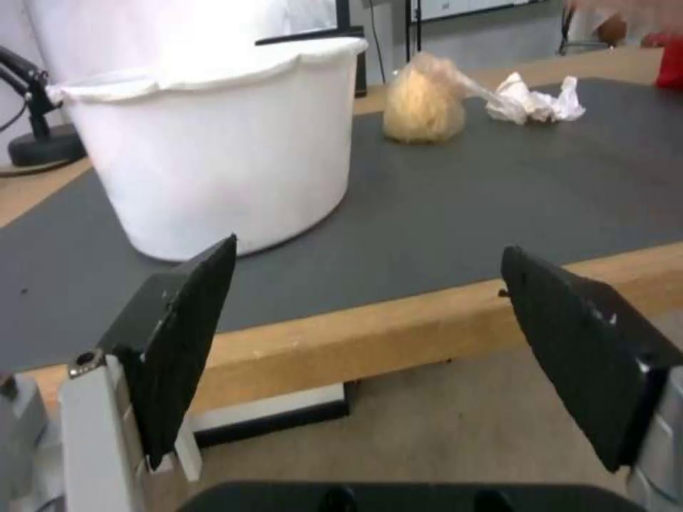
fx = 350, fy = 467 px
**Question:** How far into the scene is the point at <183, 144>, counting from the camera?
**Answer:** 7.4 in

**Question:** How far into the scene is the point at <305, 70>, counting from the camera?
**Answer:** 7.8 in

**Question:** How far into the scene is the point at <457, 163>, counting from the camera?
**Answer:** 12.8 in

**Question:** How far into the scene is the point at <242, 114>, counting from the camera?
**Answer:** 7.4 in

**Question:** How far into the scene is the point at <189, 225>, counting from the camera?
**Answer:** 8.4 in

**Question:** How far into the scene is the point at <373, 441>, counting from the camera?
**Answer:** 41.2 in

